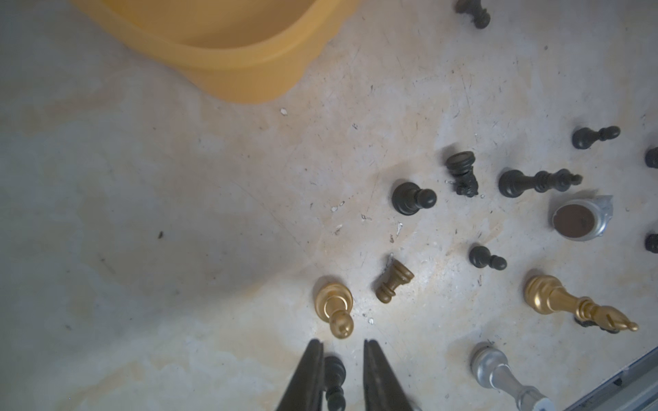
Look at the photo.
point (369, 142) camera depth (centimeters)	15.0
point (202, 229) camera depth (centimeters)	13.5
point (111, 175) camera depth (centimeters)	12.5
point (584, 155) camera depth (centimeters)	18.5
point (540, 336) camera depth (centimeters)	19.1
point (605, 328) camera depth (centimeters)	14.3
